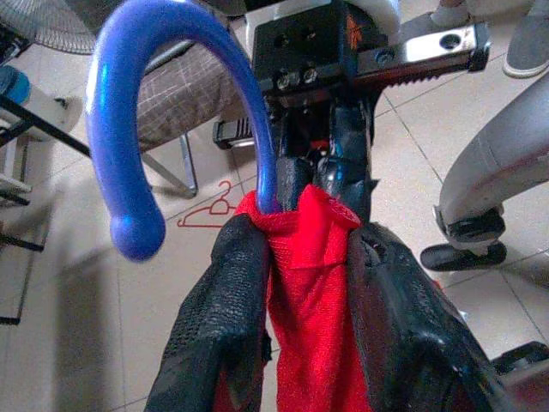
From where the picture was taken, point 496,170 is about 406 millimetres away.
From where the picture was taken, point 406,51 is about 123 millimetres away.
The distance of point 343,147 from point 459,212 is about 488 millimetres.
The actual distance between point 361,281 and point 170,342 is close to 43 millimetres.
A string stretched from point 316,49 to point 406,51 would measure 32 millimetres.
